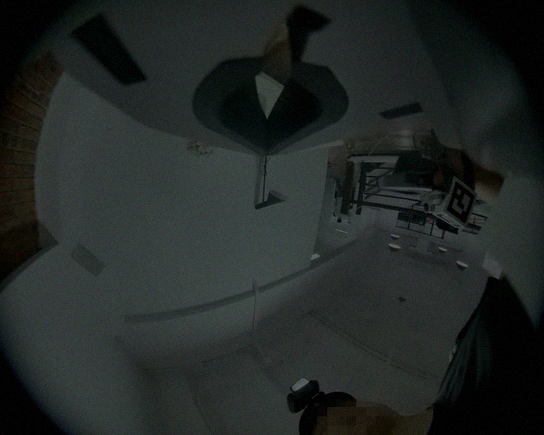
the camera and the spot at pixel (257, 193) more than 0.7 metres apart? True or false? True
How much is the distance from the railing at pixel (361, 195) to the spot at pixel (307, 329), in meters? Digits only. 3.33
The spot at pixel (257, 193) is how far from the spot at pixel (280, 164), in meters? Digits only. 0.38
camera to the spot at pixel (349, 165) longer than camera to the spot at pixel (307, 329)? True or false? True
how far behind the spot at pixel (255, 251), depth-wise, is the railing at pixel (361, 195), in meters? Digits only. 1.58
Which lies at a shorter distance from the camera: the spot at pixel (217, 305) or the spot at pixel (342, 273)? spot at pixel (217, 305)
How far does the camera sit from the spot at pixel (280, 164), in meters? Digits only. 1.17
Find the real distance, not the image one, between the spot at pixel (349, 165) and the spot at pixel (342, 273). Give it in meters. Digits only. 2.99
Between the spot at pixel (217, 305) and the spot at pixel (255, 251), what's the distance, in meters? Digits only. 0.64
